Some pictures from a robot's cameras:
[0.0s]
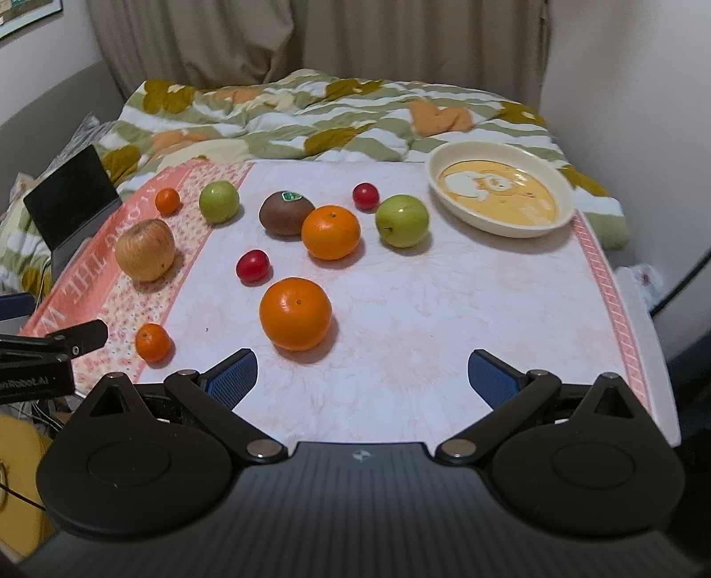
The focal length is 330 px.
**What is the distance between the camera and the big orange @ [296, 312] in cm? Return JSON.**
{"estimate_cm": 24}

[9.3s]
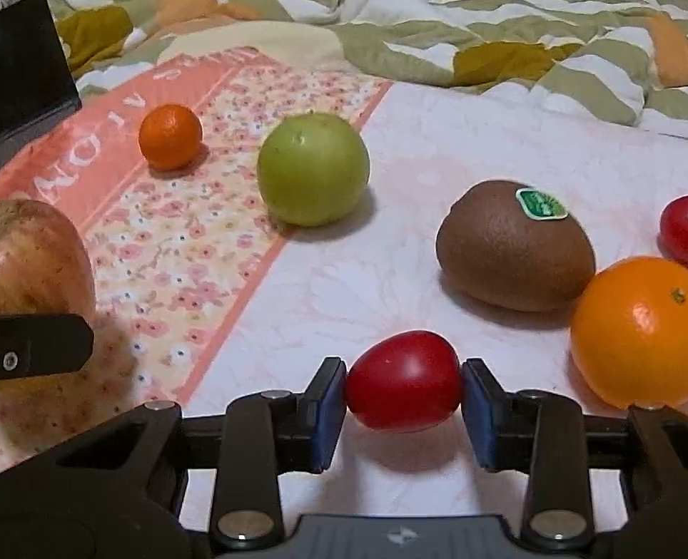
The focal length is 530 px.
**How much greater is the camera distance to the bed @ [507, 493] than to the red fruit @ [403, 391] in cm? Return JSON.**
{"estimate_cm": 3}

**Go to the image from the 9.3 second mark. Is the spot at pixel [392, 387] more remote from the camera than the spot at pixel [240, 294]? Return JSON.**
{"estimate": false}

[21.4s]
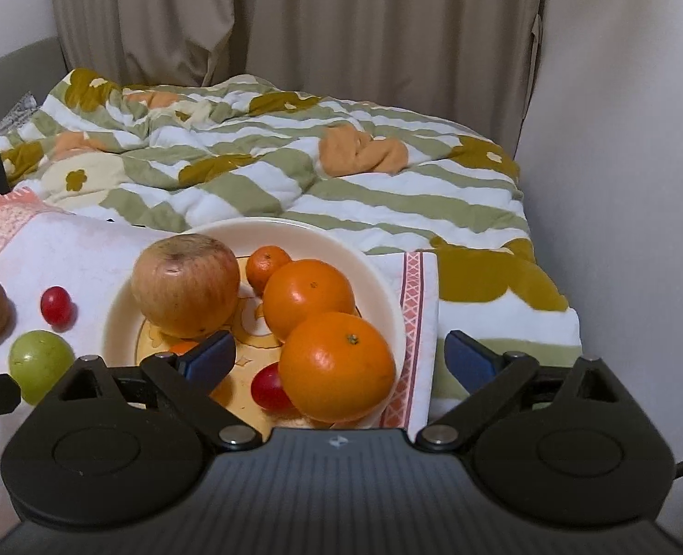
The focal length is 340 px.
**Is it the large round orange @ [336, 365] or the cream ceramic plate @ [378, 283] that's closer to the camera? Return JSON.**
{"estimate": "large round orange"}

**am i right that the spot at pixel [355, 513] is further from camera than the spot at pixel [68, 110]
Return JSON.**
{"estimate": false}

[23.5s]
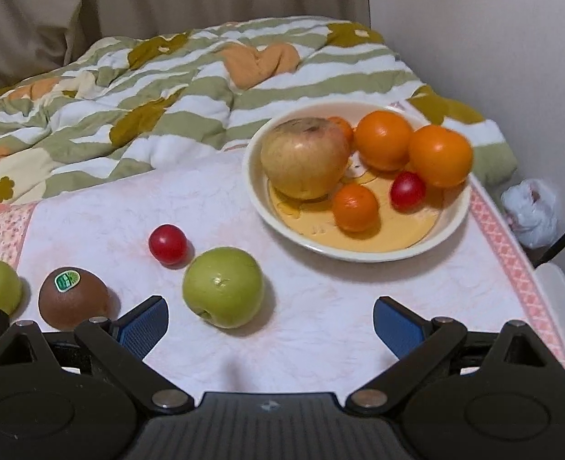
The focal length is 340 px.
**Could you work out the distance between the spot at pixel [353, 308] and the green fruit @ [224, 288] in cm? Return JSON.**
{"estimate_cm": 9}

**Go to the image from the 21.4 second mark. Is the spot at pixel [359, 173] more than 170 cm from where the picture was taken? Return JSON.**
{"estimate": false}

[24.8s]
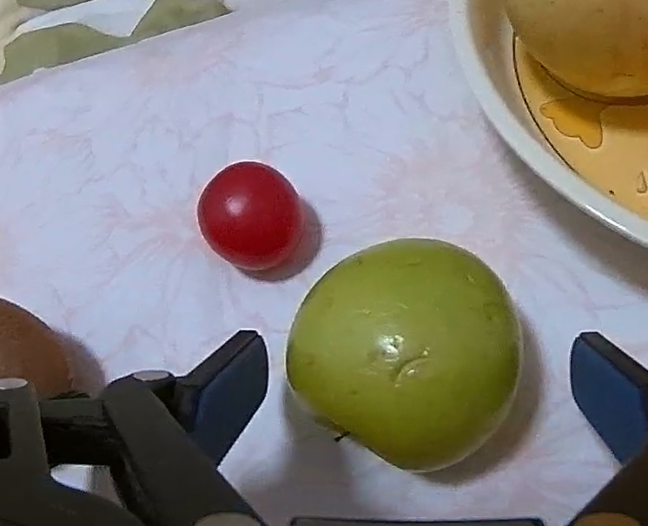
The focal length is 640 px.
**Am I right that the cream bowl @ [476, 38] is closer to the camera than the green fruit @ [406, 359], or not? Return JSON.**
{"estimate": false}

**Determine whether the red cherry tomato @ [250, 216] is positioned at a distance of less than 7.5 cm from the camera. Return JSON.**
{"estimate": false}

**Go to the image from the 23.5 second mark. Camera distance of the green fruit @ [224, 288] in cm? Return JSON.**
{"estimate_cm": 20}

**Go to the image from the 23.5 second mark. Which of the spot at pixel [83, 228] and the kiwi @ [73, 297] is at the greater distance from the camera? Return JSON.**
{"estimate": "spot at pixel [83, 228]"}

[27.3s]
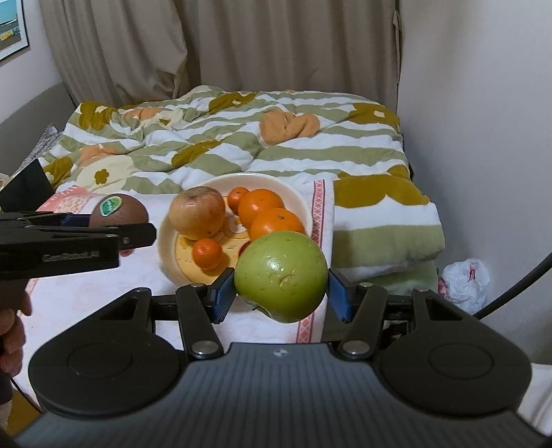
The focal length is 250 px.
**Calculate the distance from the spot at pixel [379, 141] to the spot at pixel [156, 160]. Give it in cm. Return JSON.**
{"estimate_cm": 75}

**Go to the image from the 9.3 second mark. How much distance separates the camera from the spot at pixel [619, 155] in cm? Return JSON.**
{"estimate_cm": 27}

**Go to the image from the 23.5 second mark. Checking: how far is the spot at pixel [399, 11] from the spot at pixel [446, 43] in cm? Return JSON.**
{"estimate_cm": 27}

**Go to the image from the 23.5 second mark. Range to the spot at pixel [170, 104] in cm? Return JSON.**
{"estimate_cm": 72}

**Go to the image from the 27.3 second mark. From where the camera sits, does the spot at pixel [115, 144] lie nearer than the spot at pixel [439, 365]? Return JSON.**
{"estimate": false}

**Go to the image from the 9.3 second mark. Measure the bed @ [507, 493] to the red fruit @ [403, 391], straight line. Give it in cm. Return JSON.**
{"estimate_cm": 6}

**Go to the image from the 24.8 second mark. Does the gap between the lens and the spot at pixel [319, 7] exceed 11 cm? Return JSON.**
{"estimate": true}

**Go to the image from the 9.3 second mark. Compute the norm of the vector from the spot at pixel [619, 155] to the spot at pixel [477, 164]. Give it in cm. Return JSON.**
{"estimate_cm": 8}

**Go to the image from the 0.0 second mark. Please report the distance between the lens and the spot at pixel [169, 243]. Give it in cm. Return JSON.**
{"estimate_cm": 31}

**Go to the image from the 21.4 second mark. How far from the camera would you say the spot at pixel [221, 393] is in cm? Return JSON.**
{"estimate_cm": 20}

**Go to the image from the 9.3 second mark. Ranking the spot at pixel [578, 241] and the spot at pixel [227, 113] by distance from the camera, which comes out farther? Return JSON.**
{"estimate": "spot at pixel [227, 113]"}

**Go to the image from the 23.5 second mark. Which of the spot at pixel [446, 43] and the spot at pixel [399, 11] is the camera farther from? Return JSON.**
{"estimate": "spot at pixel [399, 11]"}

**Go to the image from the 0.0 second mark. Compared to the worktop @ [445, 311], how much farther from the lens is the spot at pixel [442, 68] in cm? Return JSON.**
{"estimate_cm": 98}

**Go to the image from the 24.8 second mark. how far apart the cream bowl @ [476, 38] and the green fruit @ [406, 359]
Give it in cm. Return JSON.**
{"estimate_cm": 11}

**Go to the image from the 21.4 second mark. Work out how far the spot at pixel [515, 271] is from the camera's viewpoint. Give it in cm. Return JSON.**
{"estimate_cm": 41}

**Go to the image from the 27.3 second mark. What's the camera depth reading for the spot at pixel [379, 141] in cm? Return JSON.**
{"estimate_cm": 77}

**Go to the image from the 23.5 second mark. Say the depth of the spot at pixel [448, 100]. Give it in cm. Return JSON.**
{"estimate_cm": 53}

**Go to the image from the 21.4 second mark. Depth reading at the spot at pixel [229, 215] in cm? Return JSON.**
{"estimate_cm": 57}

